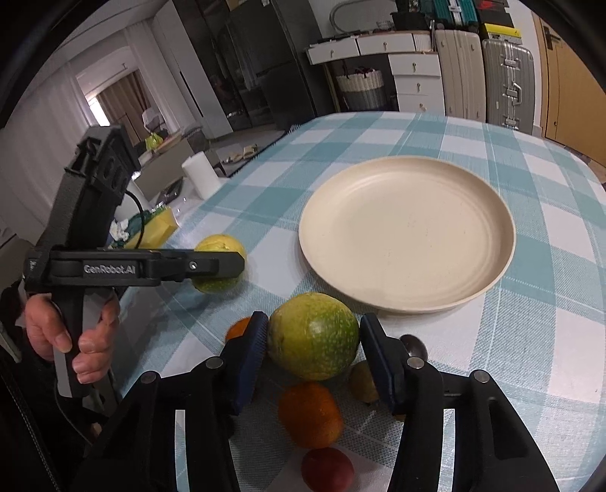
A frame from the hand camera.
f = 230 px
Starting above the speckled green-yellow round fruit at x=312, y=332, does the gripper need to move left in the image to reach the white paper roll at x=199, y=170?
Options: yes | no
yes

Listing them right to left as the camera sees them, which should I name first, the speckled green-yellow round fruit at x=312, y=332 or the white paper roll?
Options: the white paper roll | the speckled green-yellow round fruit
the speckled green-yellow round fruit

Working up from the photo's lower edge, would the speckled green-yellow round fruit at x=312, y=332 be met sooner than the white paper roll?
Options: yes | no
yes

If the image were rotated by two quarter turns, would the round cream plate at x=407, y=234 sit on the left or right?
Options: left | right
left

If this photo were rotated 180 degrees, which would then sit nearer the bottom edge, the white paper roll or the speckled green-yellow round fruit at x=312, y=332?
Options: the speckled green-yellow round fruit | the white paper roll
the white paper roll

